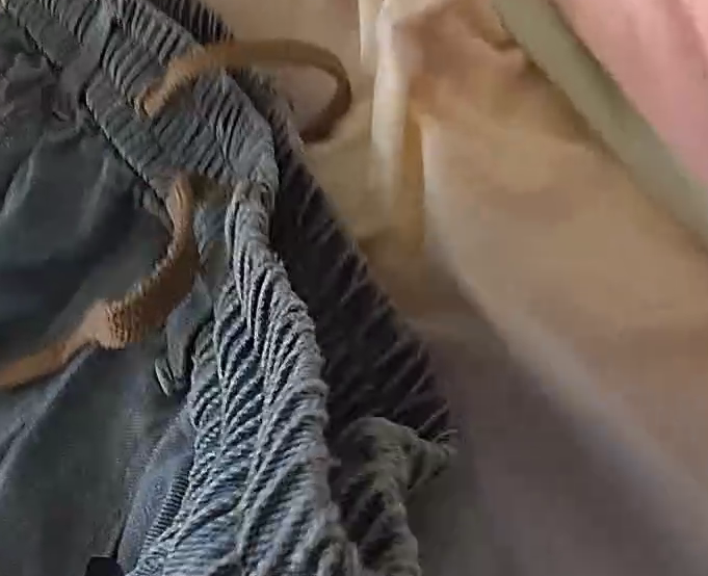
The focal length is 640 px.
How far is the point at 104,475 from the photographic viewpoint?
17.1 cm

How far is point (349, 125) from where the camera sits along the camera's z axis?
18.4cm

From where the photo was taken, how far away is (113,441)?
173mm

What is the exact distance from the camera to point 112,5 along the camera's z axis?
0.21m

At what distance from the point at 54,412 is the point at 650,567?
0.17m

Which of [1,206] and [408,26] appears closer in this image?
[408,26]

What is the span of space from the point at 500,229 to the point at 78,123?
158 mm

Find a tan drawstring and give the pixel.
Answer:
(164,292)

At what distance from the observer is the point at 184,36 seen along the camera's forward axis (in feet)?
0.64

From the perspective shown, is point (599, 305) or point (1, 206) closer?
point (599, 305)

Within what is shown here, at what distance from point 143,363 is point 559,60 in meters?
0.14

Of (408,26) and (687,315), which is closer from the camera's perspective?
(687,315)

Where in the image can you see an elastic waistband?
(258, 376)

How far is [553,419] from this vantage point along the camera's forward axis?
0.13 metres

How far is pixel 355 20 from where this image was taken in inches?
8.19

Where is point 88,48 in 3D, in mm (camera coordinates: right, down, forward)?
(-92, -94, 214)

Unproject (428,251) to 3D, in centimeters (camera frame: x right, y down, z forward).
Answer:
(1.8, -0.9, 15.2)

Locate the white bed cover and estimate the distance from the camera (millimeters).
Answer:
(590,502), 116 millimeters

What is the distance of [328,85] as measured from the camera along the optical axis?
0.19 meters

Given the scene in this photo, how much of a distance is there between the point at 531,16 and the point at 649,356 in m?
0.09
